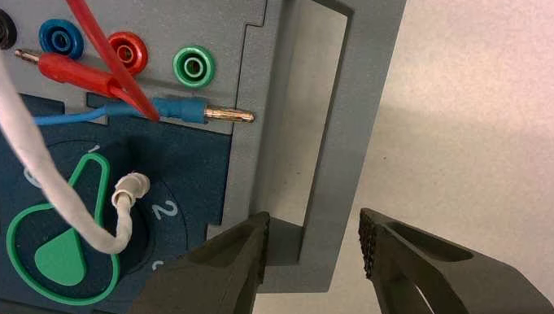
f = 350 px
Q: Is the separation between the spot at (263, 34) and the camera under 0.07 m?
A: No.
Q: what is distance of the spot at (20, 37) to the camera
(in meters)
A: ~0.120 m.
Q: Depth ordering question: the spot at (408, 187) in front of the spot at (265, 64) relative to the camera?
A: No.
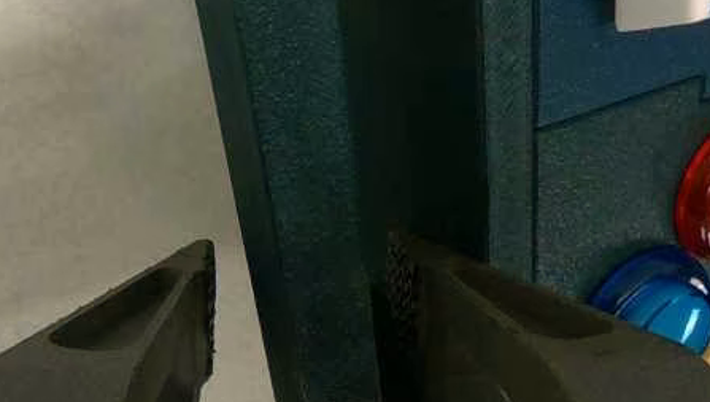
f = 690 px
Q: Is the separation between the spot at (588, 140) and the camera under 0.07 m?
A: No.
Q: what is distance of the spot at (348, 177) to the camera
(in meters)
A: ~0.109 m.
